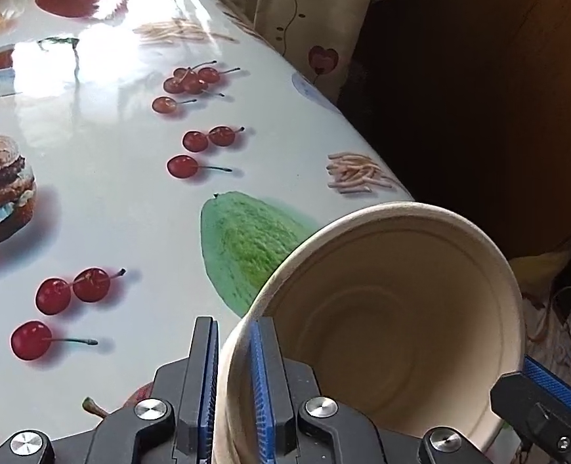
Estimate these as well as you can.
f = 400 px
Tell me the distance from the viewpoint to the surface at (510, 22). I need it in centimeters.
68.3
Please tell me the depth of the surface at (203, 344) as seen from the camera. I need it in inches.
4.1
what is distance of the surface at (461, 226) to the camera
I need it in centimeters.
15.1
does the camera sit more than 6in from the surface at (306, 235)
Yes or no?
Yes
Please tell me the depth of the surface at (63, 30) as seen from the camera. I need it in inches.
10.7
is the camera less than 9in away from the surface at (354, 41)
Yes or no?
No
